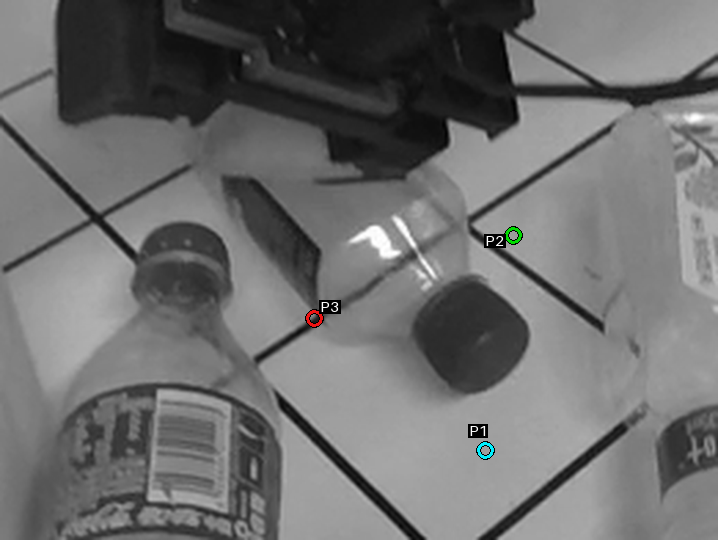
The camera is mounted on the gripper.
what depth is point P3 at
37.9 cm

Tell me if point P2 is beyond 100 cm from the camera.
no

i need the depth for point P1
33.6 cm

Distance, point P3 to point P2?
8.0 cm

